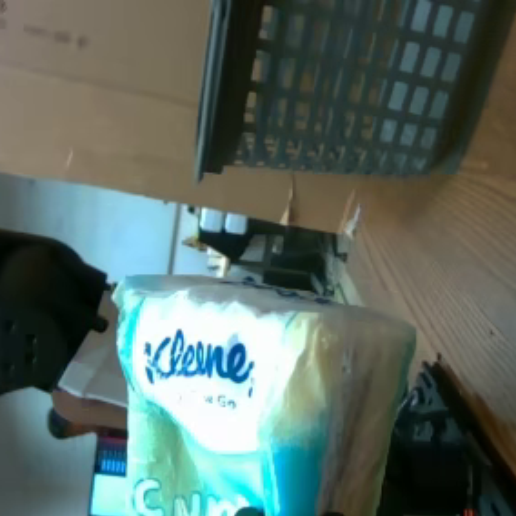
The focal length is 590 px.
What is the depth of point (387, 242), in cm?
81.8
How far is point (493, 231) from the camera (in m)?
0.558
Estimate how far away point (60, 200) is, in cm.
406.5
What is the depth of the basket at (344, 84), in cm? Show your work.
Actual size ≈ 28.5 cm
Edge pixels: (202, 89), (486, 89)
Size in pixels = 486 − 202 = 284 px
Depth = focal length × actual size / size in pixels = 590 × 28.5 / 284 = 59.2 cm
